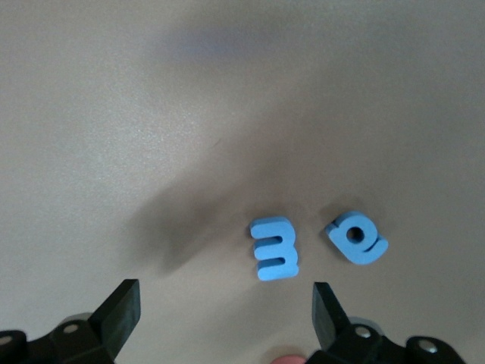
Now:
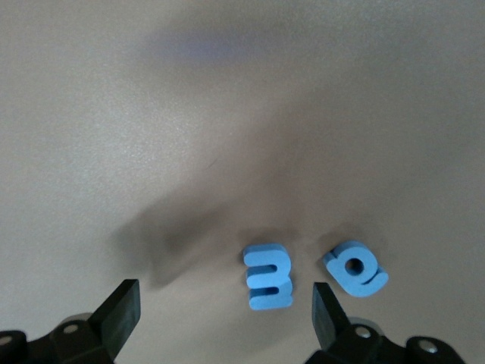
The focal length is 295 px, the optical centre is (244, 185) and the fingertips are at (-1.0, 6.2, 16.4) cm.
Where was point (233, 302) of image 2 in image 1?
[242, 275]
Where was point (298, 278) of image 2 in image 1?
[302, 248]
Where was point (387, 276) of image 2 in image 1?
[387, 243]
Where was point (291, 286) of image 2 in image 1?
[296, 256]
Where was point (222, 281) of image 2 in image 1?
[231, 255]
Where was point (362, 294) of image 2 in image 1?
[364, 261]
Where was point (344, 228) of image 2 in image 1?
[344, 199]
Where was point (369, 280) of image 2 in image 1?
[370, 248]
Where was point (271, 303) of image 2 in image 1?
[279, 273]
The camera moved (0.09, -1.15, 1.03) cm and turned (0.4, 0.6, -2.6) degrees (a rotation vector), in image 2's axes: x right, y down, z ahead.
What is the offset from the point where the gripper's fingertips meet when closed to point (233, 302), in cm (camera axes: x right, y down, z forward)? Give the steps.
Same point in image 1: (242, 275)
Lens distortion: small
Without the rotation = (242, 275) rotated by (-0.4, -0.6, 2.6) degrees = (235, 277)
Parallax in y = 277 − 302 = -25 px
Pixels from centre = 277 − 185 = 92 px
Depth = (focal length × move down − pixels from centre × move ahead) / parallax = (295 × (-1.15) − 92 × 1.03) / (-25) = (-339.25 − 94.76) / (-25) = -434.01 / (-25) = 17.4 cm
Right of the camera = (x − centre x) × depth / focal length = (233 − 244) × 17.4 / 295 = -0.6 cm
Down from the camera = (y − centre y) × depth / focal length = (302 − 185) × 17.4 / 295 = 6.9 cm
From the fingertips = (right, down, depth) − fingertips = (-0.6, 6.9, 17.4) − (-1.0, 6.2, 16.4) = (0.4, 0.7, 1.0) cm
Between the fingers? maybe
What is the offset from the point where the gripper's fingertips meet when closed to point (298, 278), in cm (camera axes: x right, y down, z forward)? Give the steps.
Same point in image 1: (302, 248)
Lens distortion: small
Without the rotation = (302, 248) rotated by (-0.4, -0.6, 2.6) degrees = (296, 253)
Parallax in y = 253 − 278 = -25 px
Pixels from centre = 253 − 185 = 68 px
Depth = (focal length × move down − pixels from centre × move ahead) / parallax = (295 × (-1.15) − 68 × 1.03) / (-25) = (-339.25 − 70.04) / (-25) = -409.29 / (-25) = 16.4 cm
Right of the camera = (x − centre x) × depth / focal length = (298 − 244) × 16.4 / 295 = 3.0 cm
Down from the camera = (y − centre y) × depth / focal length = (278 − 185) × 16.4 / 295 = 5.2 cm
From the fingertips = (right, down, depth) − fingertips = (3.0, 5.2, 16.4) − (-1.0, 6.2, 16.4) = (4.0, -1.0, 0.0) cm
Between the fingers? maybe
